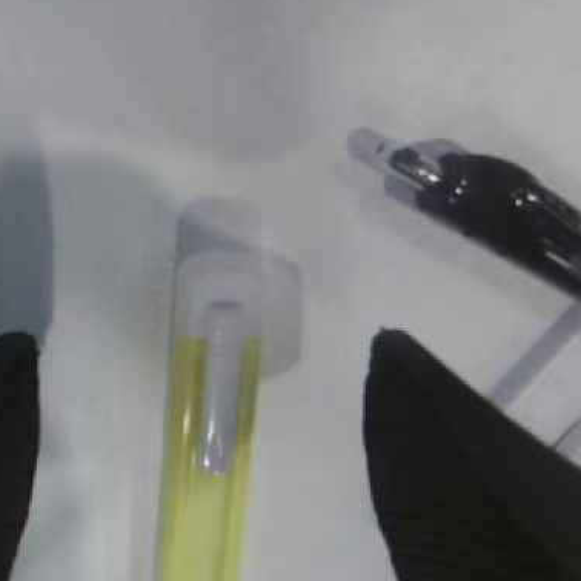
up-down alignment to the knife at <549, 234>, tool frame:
2.0 cm up
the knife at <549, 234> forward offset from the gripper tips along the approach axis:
1.5 cm
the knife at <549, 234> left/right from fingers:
5.8 cm right
